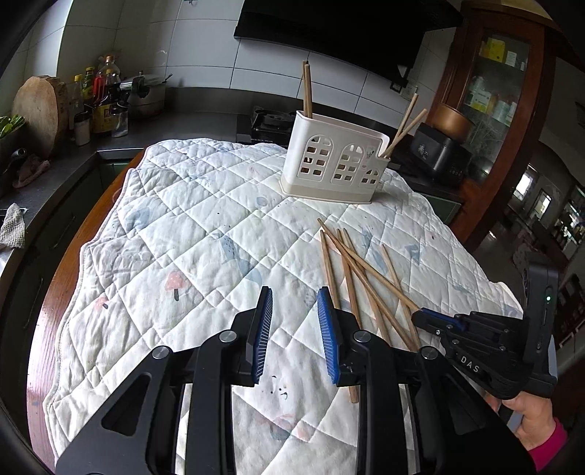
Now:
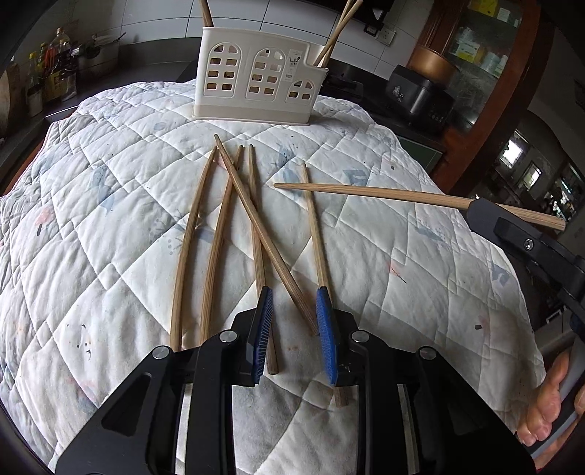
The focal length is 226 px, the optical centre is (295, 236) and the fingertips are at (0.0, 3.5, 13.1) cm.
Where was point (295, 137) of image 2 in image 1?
[368, 218]
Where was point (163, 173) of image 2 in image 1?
[293, 253]
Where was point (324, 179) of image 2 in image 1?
[395, 256]
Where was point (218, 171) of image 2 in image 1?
[331, 253]
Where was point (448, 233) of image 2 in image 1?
[473, 286]
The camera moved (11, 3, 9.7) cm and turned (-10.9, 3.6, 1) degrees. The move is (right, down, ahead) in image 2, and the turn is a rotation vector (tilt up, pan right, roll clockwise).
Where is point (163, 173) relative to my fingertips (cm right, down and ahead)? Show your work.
Same point in image 1: (293, 253)
Lens distortion: too large to triangulate
Depth ≈ 19.1 cm
Right of the camera ≈ -13.0 cm
Down from the camera ≈ -6.3 cm
Offset = (right, down, depth) - fingertips = (-13.0, -6.3, 19.1) - (0.0, 3.5, 13.1) = (-13.0, -9.8, 6.0) cm
Is that point where the fingertips would close? no
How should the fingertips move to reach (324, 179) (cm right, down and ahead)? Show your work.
Same point in image 1: (395, 256)
Lens distortion: too large to triangulate
Depth ≈ 25.7 cm
Right of the camera ≈ 3.4 cm
Down from the camera ≈ -6.7 cm
Offset = (right, down, depth) - fingertips = (3.4, -6.7, 25.7) - (0.0, 3.5, 13.1) = (3.4, -10.2, 12.6) cm
Is that point where the fingertips would close? no
